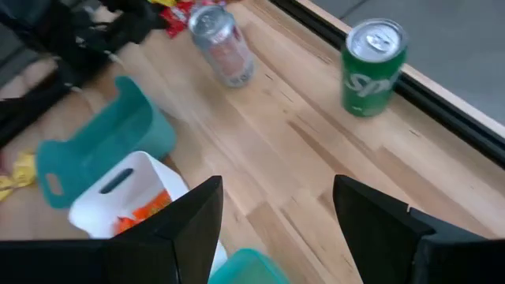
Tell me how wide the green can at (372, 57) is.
Probably around 2.3 in.
